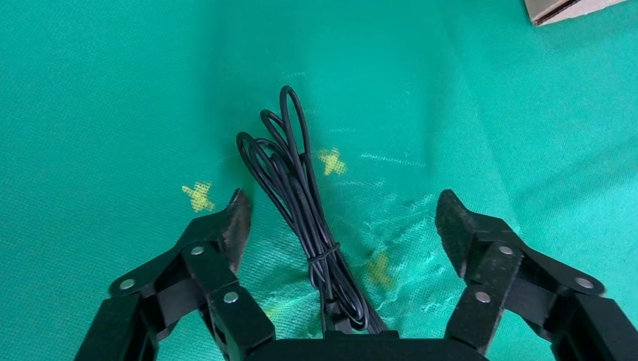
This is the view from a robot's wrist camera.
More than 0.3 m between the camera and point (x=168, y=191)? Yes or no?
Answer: no
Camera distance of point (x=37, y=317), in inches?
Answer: 5.3 in
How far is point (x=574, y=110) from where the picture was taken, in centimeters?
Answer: 19.5 cm
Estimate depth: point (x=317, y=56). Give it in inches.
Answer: 6.8 in
